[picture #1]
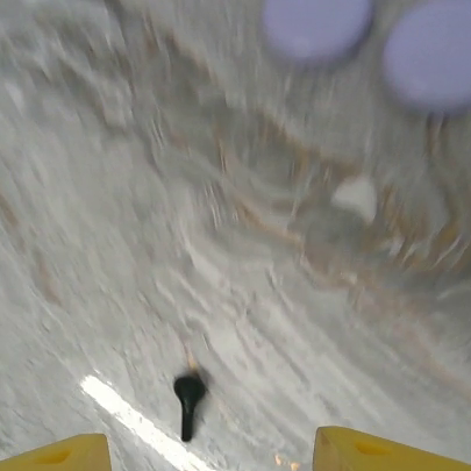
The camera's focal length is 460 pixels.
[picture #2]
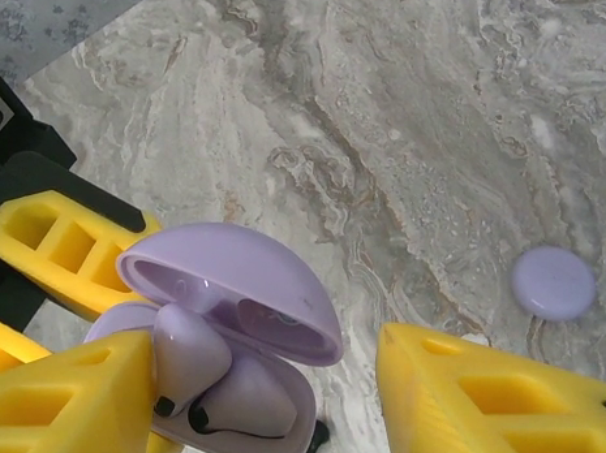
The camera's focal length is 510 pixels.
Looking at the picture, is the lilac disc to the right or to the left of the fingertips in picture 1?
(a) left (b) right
b
